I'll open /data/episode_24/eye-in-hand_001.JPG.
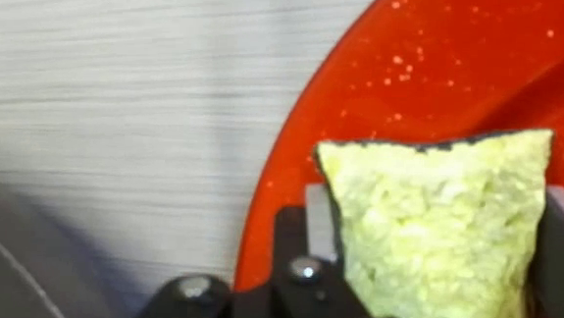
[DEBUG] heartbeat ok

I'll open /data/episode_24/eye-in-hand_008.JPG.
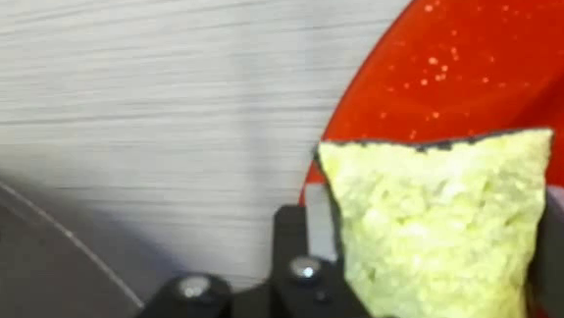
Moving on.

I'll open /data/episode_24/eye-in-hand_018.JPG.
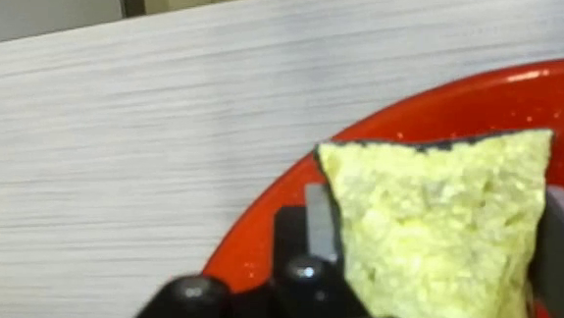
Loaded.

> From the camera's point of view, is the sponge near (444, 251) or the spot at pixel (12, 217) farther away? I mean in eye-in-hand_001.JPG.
the spot at pixel (12, 217)
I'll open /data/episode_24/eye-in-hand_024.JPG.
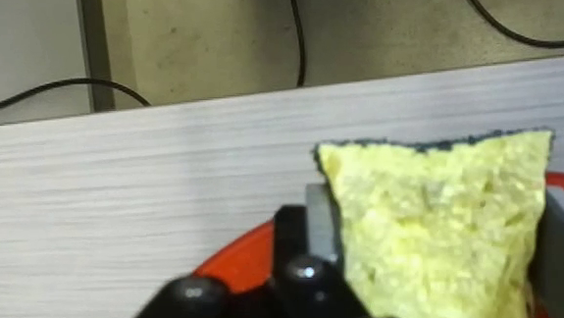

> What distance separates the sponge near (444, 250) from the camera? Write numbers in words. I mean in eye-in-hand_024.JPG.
six inches
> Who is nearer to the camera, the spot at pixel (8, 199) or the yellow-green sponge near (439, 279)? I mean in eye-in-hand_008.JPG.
the yellow-green sponge near (439, 279)
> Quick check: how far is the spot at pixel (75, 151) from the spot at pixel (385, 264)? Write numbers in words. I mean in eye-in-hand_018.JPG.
five inches
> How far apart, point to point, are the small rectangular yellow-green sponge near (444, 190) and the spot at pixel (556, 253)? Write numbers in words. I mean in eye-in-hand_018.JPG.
one inch
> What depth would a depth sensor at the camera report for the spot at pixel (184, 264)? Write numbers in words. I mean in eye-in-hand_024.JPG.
nine inches
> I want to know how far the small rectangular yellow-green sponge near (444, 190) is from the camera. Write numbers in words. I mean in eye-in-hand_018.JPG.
six inches
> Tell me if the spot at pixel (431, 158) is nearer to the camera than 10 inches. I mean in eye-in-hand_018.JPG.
yes
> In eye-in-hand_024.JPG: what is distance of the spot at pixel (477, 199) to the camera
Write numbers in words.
six inches
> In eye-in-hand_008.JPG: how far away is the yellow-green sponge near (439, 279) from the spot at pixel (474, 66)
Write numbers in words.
two inches
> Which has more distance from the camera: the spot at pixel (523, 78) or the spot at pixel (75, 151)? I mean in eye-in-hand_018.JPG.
the spot at pixel (75, 151)
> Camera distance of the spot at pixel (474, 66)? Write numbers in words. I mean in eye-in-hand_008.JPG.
six inches
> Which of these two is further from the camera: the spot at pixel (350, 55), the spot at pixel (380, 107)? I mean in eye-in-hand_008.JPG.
the spot at pixel (350, 55)
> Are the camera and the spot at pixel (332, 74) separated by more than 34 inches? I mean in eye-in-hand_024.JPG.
yes
